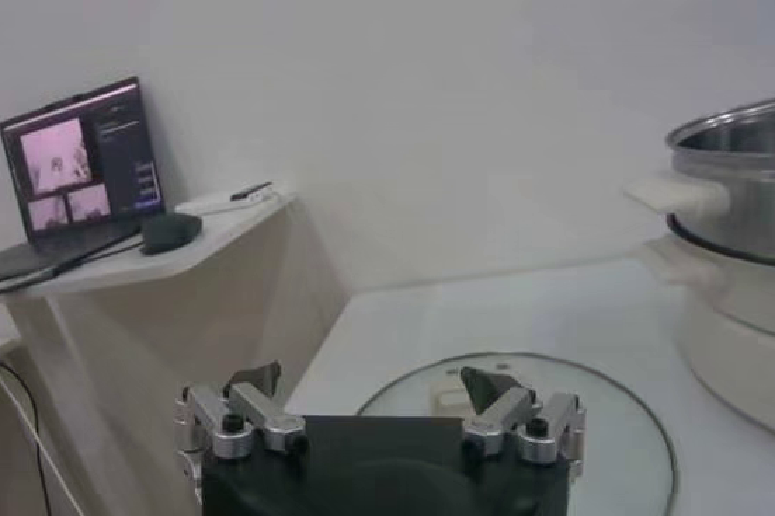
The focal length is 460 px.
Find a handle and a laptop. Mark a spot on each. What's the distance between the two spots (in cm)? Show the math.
Handle: pixel (671, 192), depth: about 34.3 cm
Laptop: pixel (76, 143), depth: about 85.4 cm
Gap across the image: about 77.5 cm
Depth gap = 85.4 - 34.3 = 51.1 cm
Distance = sqrt(gap across the image^2 + depth gap^2) = sqrt(77.5^2 + 51.1^2) = 92.8 cm
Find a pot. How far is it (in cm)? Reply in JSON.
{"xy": [732, 194], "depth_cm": 31.8}
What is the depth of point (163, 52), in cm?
77.8
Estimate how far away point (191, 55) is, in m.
0.77
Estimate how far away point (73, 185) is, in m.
0.88
